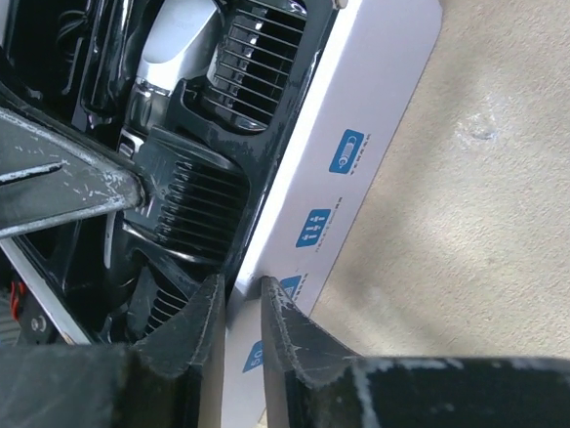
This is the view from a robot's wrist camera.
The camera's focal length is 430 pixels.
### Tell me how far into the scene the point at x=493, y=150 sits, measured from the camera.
15.4cm

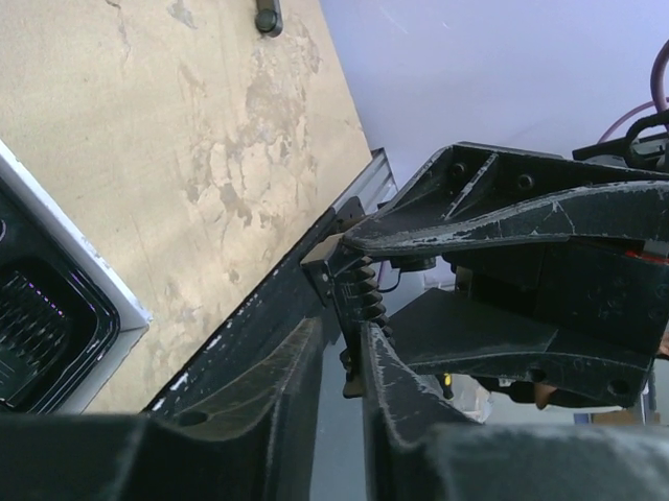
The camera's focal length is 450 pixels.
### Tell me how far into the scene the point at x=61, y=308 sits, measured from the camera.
22.3cm

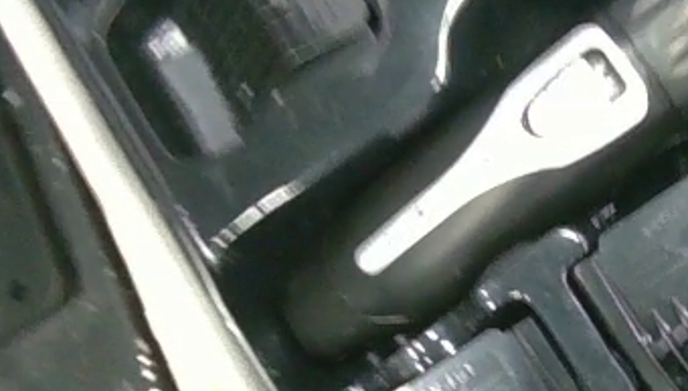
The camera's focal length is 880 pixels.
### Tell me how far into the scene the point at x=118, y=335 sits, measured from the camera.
27.8cm

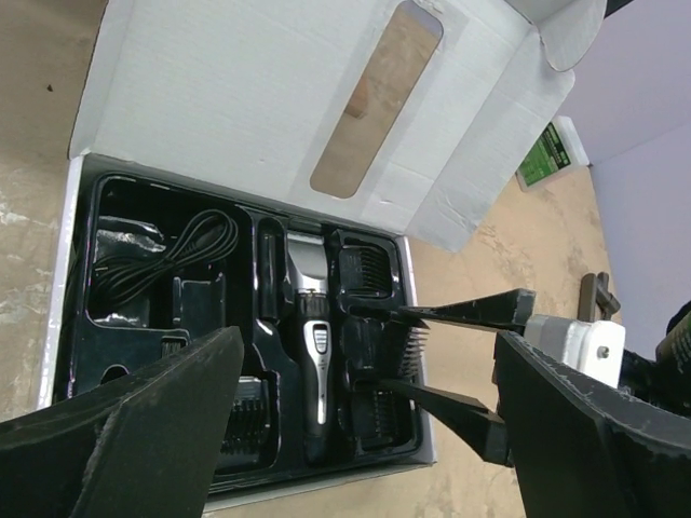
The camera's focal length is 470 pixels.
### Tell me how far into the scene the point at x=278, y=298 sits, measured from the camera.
35.1cm

